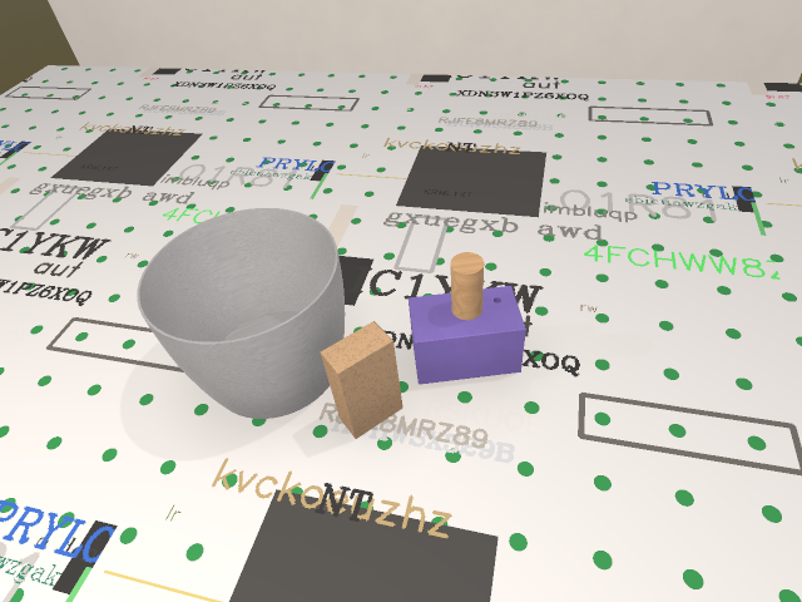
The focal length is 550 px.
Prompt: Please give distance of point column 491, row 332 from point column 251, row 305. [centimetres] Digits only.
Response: 18.2

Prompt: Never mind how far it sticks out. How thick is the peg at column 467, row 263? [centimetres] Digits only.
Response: 2.0

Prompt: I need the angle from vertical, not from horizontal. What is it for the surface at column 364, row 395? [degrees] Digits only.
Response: 0

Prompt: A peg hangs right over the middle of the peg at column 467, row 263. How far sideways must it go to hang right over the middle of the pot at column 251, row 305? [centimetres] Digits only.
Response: 13.4

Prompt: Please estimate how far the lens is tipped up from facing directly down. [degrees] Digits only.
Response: 45

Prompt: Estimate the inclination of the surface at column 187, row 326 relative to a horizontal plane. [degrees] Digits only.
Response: 80

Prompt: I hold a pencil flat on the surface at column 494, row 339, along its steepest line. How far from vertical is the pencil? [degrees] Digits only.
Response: 2

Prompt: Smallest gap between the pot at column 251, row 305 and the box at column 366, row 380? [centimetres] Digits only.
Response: 1.1

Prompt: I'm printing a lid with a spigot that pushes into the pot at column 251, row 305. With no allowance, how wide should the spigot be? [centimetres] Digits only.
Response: 11.4

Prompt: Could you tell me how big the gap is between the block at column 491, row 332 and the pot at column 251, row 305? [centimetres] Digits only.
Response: 4.1

